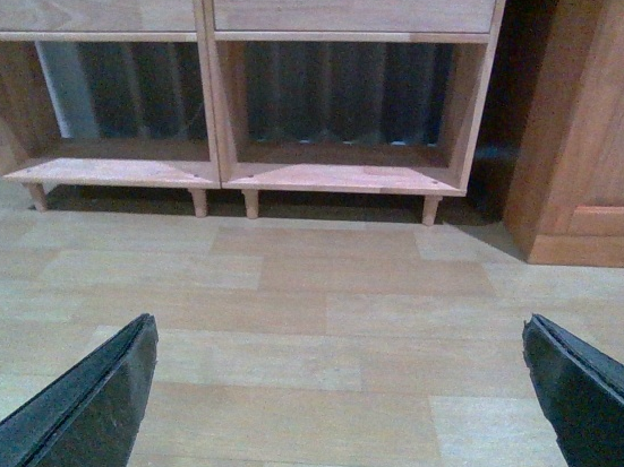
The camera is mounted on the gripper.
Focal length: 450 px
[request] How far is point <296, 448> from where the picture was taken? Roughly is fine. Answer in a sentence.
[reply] It's 651 mm away.
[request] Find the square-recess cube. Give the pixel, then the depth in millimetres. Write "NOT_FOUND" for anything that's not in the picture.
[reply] NOT_FOUND
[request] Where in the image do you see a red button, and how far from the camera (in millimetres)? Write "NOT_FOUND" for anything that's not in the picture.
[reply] NOT_FOUND
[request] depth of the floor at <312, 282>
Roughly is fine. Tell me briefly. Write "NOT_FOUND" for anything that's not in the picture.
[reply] Maybe 975 mm.
